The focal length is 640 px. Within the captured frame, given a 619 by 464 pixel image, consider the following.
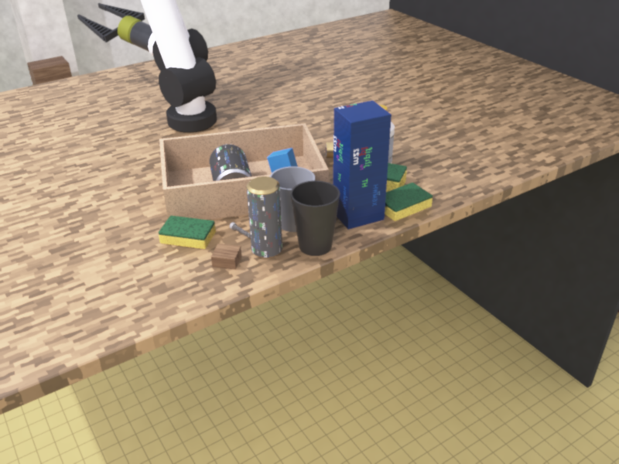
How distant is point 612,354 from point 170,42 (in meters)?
1.743

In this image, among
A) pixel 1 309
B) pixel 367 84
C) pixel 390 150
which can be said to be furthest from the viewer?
pixel 367 84

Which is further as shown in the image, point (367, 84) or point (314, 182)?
point (367, 84)

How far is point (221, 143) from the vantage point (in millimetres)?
1311

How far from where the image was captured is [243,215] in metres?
1.190

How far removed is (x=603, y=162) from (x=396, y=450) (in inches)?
39.13

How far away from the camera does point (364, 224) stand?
1.157 meters

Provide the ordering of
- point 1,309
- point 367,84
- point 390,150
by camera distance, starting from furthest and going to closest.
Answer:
point 367,84, point 390,150, point 1,309

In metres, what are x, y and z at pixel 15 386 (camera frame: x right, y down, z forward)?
(-0.394, 0.207, 0.858)

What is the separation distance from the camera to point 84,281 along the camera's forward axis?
1.036 metres

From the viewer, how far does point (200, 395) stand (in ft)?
6.683

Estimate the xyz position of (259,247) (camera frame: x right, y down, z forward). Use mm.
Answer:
(-83, 25, 1065)

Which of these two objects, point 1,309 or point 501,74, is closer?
point 1,309

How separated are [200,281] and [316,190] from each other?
247mm

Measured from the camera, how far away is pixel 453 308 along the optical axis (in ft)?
7.735

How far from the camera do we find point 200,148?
1.307m

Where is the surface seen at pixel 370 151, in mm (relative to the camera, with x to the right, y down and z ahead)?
(102, -136, 1073)

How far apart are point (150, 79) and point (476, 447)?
139.8cm

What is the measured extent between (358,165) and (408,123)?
47.0 centimetres

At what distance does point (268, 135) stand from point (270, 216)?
343mm

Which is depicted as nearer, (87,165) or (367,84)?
(87,165)

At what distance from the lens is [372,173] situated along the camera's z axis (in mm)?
1102

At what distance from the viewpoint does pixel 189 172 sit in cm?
131.6
